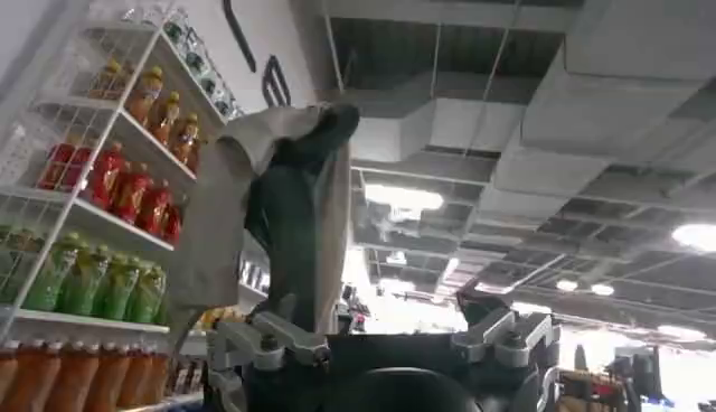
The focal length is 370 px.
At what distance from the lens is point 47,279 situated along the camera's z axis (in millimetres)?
638

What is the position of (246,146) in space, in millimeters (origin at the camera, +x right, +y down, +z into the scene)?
(-118, -67, 376)

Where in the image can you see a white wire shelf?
(66,225)

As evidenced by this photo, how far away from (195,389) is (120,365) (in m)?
0.347

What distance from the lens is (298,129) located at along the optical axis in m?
0.422

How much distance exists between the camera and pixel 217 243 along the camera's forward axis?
35.4 centimetres

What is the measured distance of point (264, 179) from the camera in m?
0.382

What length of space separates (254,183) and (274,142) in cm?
5.2

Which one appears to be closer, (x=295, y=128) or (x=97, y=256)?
(x=295, y=128)

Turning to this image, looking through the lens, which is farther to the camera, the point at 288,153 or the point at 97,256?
the point at 97,256

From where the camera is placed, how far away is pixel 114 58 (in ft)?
2.466

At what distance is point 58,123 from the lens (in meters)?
0.693

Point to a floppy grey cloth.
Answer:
(280, 212)

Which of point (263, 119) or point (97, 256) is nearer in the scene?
point (263, 119)

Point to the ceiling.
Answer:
[558,134]

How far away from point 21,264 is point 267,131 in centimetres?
54.0

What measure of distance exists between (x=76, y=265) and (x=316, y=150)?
23.61 inches

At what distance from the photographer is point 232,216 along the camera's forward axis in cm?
36.6

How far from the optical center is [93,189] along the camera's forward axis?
0.676 m

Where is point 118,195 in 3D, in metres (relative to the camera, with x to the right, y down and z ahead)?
(-0.511, -0.033, 0.761)
